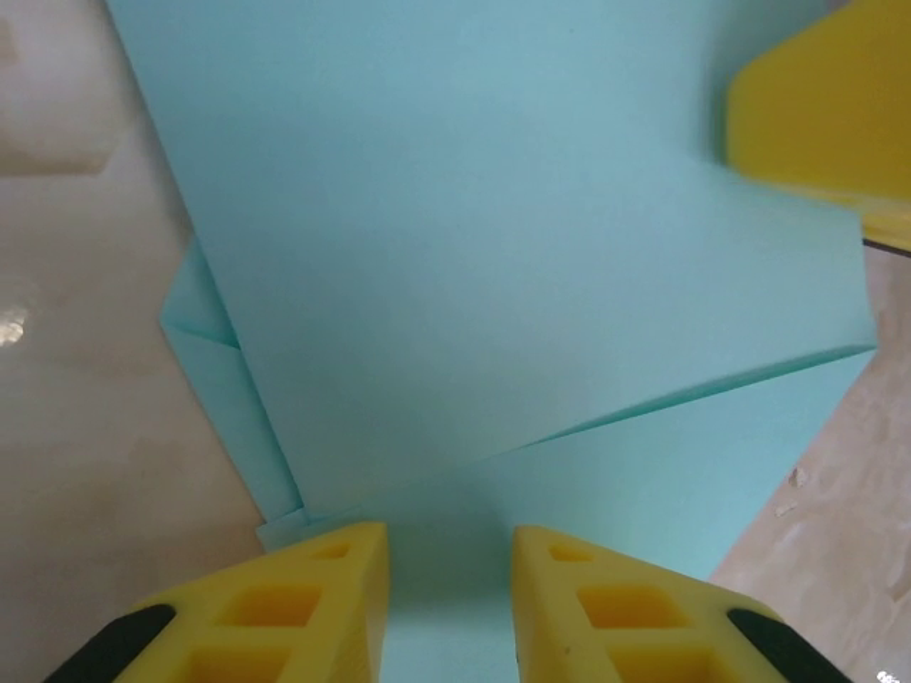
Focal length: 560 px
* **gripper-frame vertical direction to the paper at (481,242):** up
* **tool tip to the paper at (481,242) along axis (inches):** 0.9
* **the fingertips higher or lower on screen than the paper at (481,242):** lower
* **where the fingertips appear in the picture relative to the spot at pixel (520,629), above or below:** above
